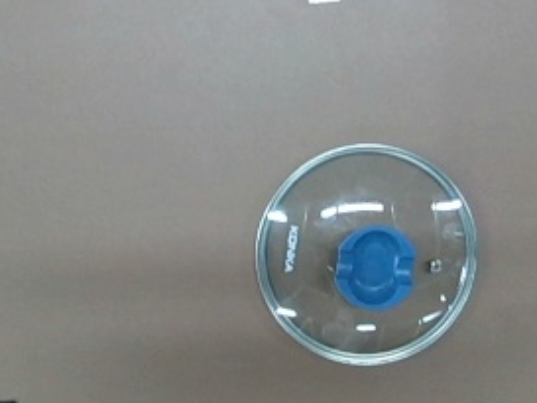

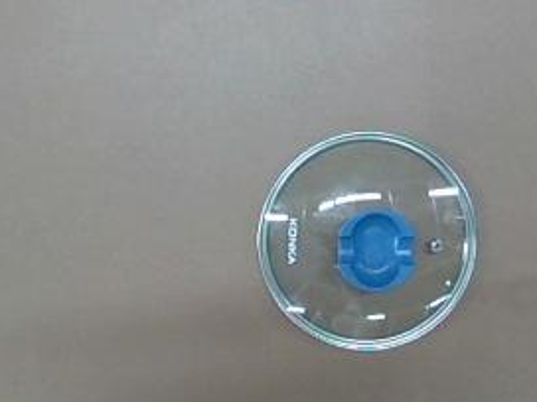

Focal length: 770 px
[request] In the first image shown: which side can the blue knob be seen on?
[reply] Right
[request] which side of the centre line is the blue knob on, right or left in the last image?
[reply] Right
